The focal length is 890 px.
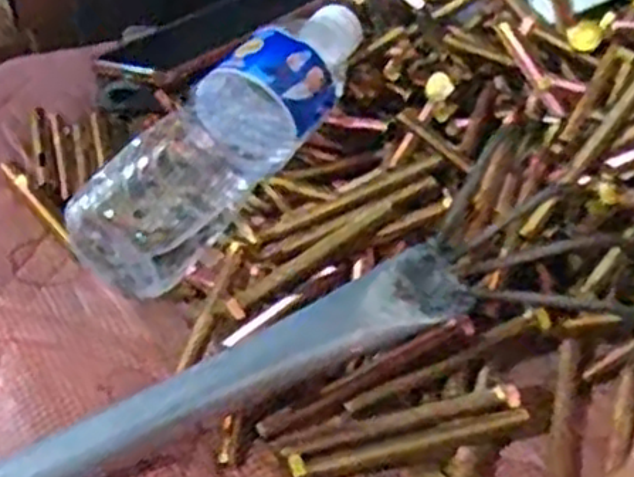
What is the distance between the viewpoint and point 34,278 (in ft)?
1.414

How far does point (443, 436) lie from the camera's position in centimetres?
37.6

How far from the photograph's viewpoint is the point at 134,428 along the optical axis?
0.345 m

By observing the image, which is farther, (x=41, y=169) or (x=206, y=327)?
(x=41, y=169)

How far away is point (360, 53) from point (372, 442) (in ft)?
0.846

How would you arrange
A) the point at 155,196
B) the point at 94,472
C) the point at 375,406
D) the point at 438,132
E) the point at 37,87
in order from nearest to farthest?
the point at 94,472 → the point at 375,406 → the point at 155,196 → the point at 438,132 → the point at 37,87

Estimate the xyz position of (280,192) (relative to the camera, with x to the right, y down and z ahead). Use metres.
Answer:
(-0.021, -0.025, 0.492)

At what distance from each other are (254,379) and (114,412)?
57 millimetres

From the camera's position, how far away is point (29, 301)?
0.420 metres

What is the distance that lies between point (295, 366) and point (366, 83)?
0.240m

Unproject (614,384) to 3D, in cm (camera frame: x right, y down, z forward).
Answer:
(13.7, 6.7, 42.6)

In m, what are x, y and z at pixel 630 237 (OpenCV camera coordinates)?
(0.146, 0.000, 0.432)

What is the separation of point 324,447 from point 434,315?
0.070m

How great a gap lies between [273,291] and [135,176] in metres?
0.095

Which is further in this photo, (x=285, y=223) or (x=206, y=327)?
(x=285, y=223)

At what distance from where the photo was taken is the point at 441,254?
1.238ft

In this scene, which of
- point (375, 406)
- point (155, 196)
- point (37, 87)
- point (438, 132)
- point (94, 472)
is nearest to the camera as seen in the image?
point (94, 472)

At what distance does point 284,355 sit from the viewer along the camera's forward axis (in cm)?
35.9

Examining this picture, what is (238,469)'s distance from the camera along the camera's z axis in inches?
14.16

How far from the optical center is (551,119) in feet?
1.633

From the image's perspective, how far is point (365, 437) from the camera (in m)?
0.372
